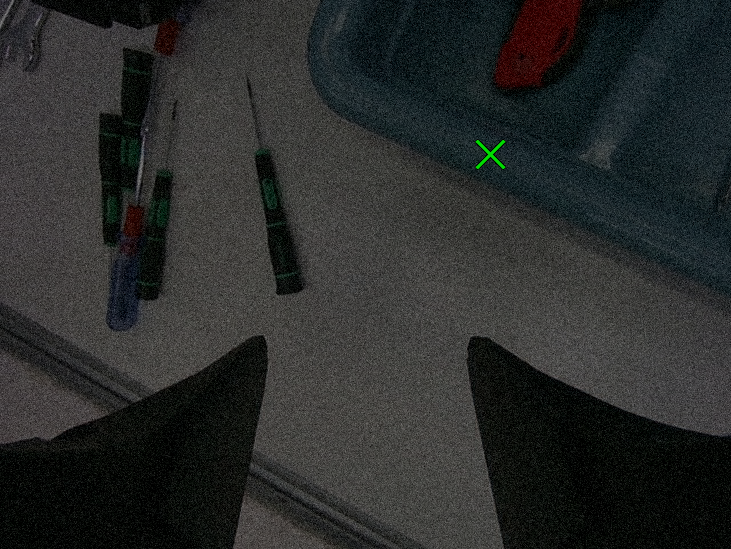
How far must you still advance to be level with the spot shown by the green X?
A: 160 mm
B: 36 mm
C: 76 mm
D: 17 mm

C

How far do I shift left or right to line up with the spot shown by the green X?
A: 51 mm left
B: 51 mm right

B

